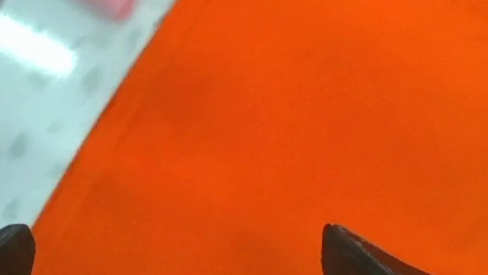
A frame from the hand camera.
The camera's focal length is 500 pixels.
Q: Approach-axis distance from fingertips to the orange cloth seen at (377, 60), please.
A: 19.1 cm
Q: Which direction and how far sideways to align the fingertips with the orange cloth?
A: right 12.8 cm
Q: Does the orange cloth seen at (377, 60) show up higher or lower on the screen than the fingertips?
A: higher
